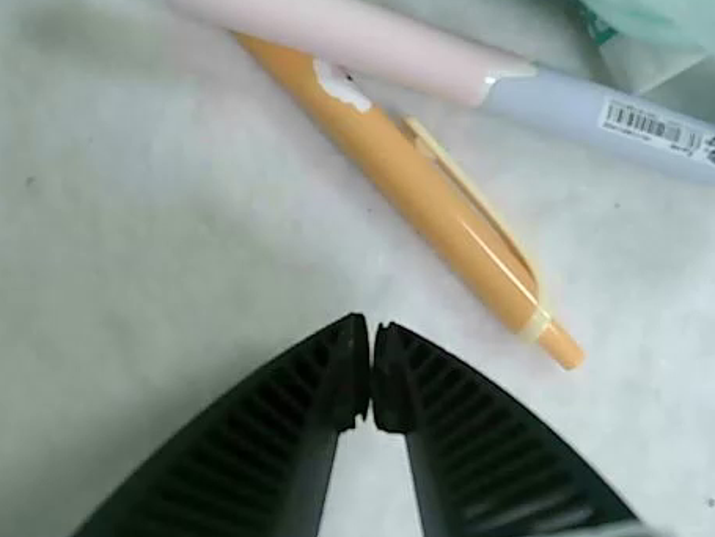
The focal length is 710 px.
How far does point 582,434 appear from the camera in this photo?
135 mm

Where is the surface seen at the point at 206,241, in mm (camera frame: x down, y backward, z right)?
(-5, -135, -28)

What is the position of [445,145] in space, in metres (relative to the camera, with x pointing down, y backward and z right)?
(-0.024, -0.136, 0.017)

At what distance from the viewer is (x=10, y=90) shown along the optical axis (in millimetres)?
134

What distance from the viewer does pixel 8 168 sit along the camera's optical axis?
0.134 metres

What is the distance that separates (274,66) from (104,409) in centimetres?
6.9

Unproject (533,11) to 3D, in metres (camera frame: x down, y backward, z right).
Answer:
(-0.052, -0.141, 0.036)

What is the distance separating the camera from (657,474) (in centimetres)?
13.3

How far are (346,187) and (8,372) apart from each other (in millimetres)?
68

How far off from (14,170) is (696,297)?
0.430 feet

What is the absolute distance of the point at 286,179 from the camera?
0.134 m

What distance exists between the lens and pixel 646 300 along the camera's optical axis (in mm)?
137

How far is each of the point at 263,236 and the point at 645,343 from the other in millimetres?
77

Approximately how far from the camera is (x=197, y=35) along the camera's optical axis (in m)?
0.137

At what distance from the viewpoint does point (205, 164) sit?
0.136 metres

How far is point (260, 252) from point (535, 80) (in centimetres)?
6.0

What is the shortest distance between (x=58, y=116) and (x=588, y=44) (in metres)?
0.103

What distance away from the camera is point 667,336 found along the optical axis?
136 mm
